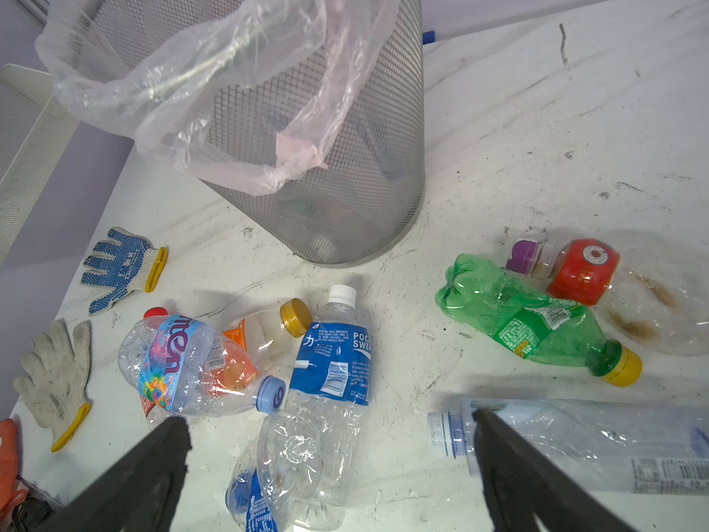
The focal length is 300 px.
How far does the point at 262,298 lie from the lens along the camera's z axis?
409 mm

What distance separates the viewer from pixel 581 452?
23.0 cm

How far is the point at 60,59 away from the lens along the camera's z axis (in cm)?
17.6

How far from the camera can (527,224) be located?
0.344m

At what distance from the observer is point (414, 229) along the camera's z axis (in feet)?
1.246

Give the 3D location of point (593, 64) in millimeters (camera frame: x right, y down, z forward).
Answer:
(287, -228, 386)

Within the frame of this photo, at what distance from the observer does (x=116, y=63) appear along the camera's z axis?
223 mm

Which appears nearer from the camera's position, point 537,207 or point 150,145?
point 150,145

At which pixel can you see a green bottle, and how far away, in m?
(529, 323), 0.283 m

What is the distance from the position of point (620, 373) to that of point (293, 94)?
1.007ft

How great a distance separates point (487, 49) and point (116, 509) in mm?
563

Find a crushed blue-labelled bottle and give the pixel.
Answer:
(301, 461)

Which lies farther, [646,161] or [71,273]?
[71,273]

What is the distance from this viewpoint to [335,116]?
0.166 meters

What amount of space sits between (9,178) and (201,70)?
51.3 centimetres

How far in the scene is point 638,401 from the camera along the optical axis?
0.272m

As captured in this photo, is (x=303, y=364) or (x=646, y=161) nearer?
(x=303, y=364)

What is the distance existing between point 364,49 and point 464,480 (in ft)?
1.059

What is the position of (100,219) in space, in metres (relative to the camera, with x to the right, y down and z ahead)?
(-0.546, -0.094, 0.594)

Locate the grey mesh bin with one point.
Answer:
[344, 160]
